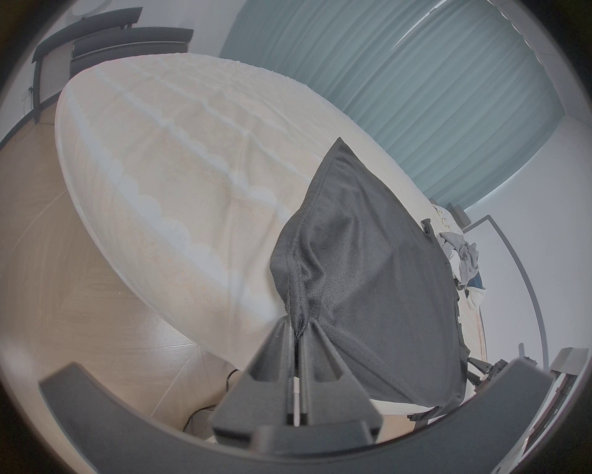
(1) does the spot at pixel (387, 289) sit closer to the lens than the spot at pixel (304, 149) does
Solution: Yes.
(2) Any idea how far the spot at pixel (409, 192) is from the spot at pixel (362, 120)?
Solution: The spot at pixel (409, 192) and the spot at pixel (362, 120) are 1040 mm apart.
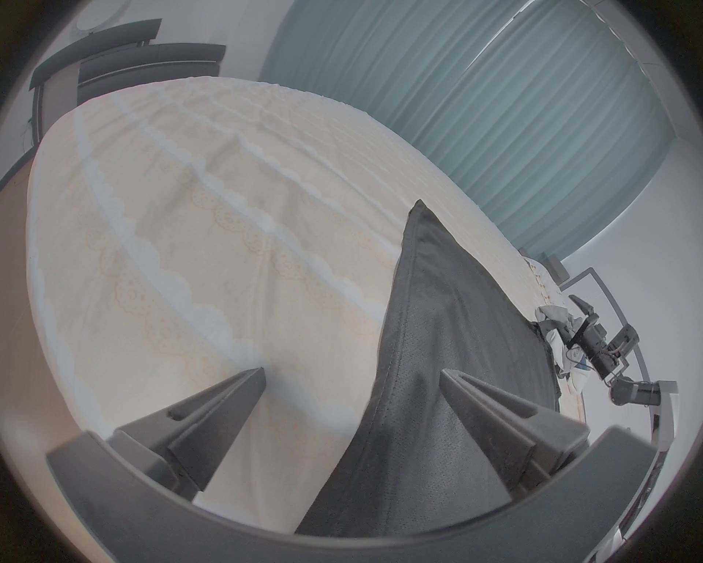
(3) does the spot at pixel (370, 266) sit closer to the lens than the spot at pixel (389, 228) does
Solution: Yes.
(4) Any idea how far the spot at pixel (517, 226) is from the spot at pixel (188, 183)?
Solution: The spot at pixel (517, 226) and the spot at pixel (188, 183) are 1922 mm apart.
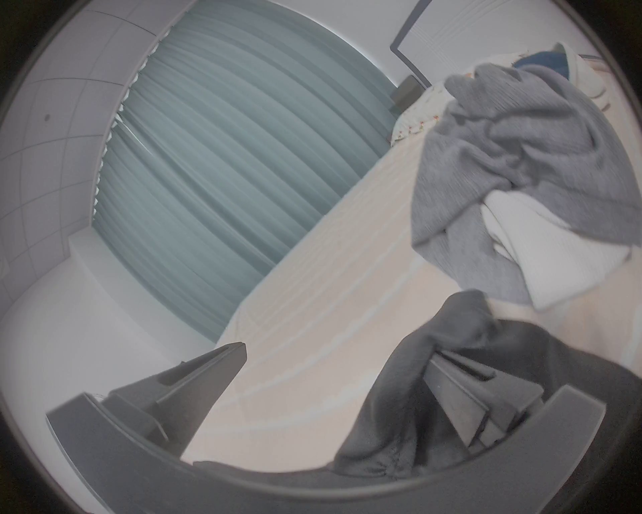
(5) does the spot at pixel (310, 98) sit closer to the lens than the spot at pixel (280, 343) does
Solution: No.
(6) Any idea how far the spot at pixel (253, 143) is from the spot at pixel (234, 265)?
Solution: The spot at pixel (253, 143) and the spot at pixel (234, 265) are 1023 mm apart.
